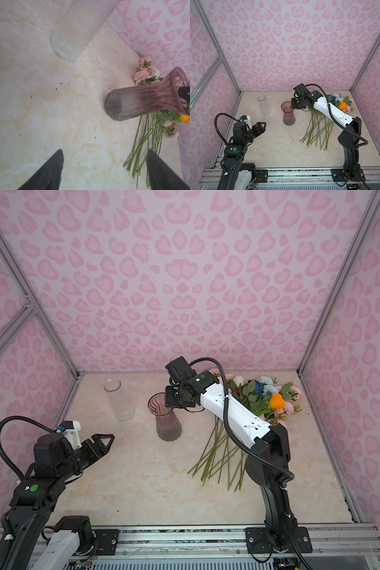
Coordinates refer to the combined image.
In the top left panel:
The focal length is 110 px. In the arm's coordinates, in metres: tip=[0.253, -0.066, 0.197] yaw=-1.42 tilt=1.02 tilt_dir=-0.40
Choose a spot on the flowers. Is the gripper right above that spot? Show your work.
Flowers: pixel (141, 75)
Where the gripper would land: (45, 145)
Error right in the picture ≈ 0.342 m
Error up in the picture ≈ 0.258 m
Picture right, in the arm's axes = (cos(yaw), sin(yaw)) = (cos(-1.42), sin(-1.42)) = (0.150, -0.989)
Picture up, in the arm's axes = (-sin(yaw), cos(yaw)) = (0.989, 0.150)
Move = error right · picture right + error up · picture up = 0.342 · (0.150, -0.989) + 0.258 · (0.989, 0.150) = (0.306, -0.300) m
Goal = tip + move = (0.253, -0.066) + (0.306, -0.300) = (0.559, -0.366) m
Distance to move = √(0.306² + (-0.300)²) = 0.429 m
Lined up (within 0.02 m)? 0.429 ≥ 0.02, so no
